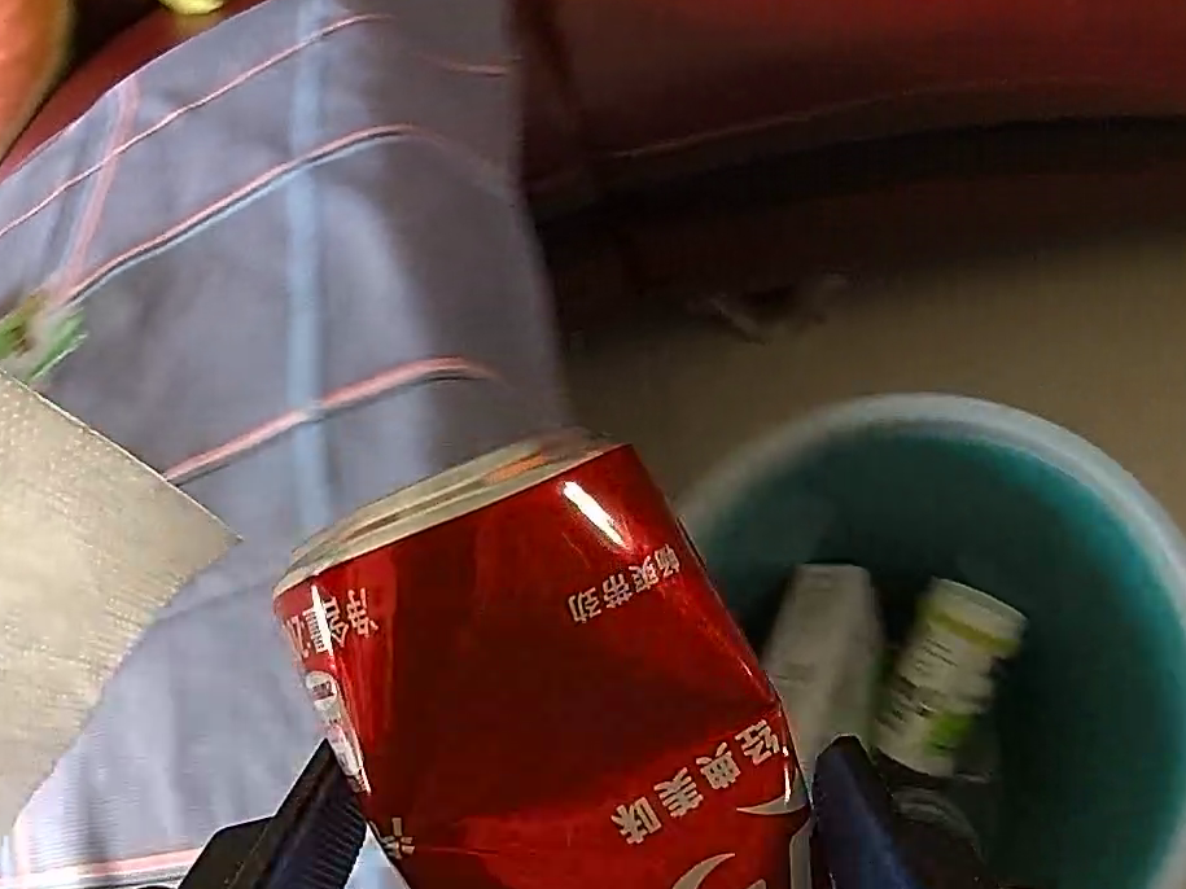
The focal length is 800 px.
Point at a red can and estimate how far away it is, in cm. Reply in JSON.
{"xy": [541, 696], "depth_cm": 9.1}
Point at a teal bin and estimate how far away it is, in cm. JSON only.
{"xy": [1117, 696], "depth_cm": 28.3}
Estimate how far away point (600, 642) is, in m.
0.093
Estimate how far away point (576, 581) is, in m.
0.092
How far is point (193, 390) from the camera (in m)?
0.294
